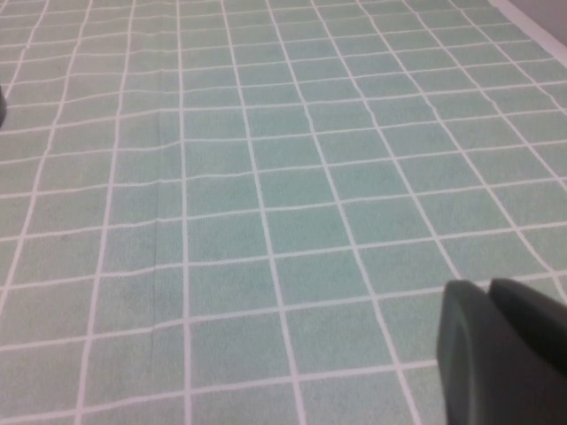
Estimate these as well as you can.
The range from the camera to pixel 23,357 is 10.7 in.
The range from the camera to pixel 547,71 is 19.2 in.
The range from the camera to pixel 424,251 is 12.7 in.
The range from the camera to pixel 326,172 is 15.0 in.
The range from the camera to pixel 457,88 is 18.3 in.
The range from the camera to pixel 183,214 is 13.8 in.
